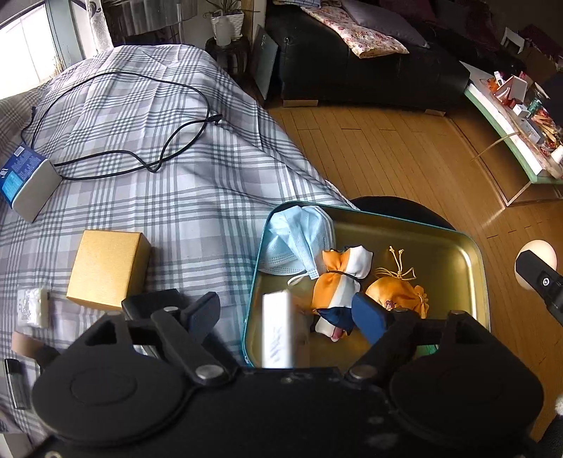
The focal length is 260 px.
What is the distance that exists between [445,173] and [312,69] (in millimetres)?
697

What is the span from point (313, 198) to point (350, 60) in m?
0.80

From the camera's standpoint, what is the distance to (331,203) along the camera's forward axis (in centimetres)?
36.0

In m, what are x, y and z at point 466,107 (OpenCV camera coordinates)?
(1.166, -0.816, 1.286)

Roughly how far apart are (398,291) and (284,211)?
151 millimetres

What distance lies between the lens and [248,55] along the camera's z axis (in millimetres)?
1004

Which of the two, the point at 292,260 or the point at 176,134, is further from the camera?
the point at 176,134

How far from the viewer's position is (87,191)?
1.008 ft

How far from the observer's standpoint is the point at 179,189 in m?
0.32

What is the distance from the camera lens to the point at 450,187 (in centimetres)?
93.5

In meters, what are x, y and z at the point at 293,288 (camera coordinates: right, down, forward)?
(0.006, 0.062, 0.288)

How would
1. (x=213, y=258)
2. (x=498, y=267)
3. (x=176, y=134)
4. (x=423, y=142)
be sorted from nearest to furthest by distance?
(x=213, y=258) → (x=176, y=134) → (x=498, y=267) → (x=423, y=142)

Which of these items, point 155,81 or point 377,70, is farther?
point 377,70

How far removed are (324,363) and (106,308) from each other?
0.774 feet

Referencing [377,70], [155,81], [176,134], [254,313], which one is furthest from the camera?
[377,70]

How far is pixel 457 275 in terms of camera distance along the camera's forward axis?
0.32m

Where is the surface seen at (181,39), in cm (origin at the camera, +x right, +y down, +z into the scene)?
(-38.2, -69.1, 69.6)

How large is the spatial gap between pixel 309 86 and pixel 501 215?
1025 millimetres

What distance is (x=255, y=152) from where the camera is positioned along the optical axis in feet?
1.27

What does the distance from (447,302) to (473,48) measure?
7.688 ft

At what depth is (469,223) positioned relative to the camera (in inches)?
33.78

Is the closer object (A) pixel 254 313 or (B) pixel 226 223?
(A) pixel 254 313

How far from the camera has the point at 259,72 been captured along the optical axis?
989mm
